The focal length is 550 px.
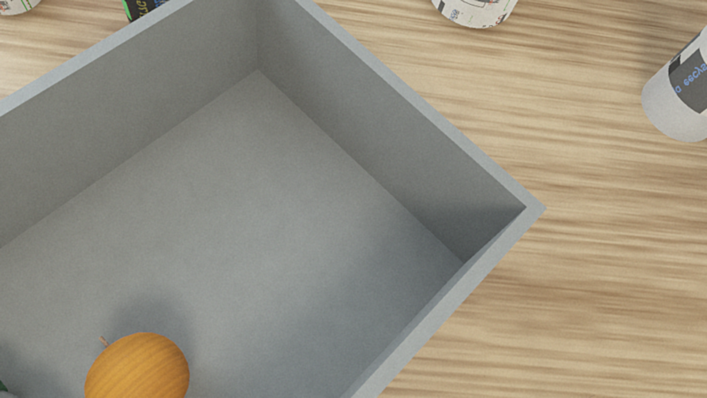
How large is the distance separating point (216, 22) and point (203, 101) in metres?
0.082

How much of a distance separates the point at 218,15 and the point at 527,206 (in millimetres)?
246

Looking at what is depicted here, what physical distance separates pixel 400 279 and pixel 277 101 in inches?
7.22

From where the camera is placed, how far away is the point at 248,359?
0.384m

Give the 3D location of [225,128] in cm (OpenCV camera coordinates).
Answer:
(-10.6, -5.8, 45.3)

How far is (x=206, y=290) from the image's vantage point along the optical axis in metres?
0.399

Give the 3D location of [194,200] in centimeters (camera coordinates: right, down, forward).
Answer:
(-12.3, 0.1, 42.5)

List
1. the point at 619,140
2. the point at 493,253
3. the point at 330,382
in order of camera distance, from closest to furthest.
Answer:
the point at 493,253, the point at 330,382, the point at 619,140

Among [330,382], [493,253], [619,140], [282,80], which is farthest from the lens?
[619,140]

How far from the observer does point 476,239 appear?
1.300 ft

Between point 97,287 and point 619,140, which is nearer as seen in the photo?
point 97,287

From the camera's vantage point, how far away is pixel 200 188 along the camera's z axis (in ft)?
1.409

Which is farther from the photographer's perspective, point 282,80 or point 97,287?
point 282,80

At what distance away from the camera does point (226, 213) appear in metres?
0.424

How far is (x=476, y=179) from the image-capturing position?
34.8 cm

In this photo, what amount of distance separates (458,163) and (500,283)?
0.435ft

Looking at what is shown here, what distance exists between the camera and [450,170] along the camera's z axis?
0.362m

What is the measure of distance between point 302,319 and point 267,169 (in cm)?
12.4

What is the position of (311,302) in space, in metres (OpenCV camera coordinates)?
(-0.031, 0.076, 0.406)

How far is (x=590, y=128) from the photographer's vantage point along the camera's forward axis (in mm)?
509

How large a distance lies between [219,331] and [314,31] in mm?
218

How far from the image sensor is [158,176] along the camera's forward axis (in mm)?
429

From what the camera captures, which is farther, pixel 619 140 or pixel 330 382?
pixel 619 140
